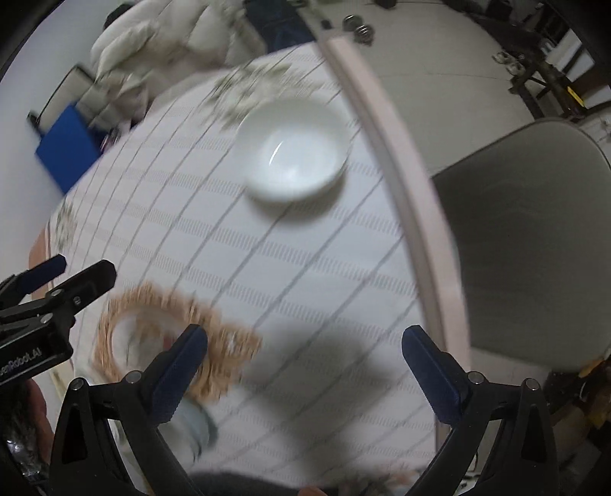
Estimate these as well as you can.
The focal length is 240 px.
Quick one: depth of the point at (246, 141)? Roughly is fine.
I'd estimate 9 inches.
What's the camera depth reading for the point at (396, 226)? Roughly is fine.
It's about 9 inches away.
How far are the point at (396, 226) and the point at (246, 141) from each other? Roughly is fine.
That's roughly 7 inches.
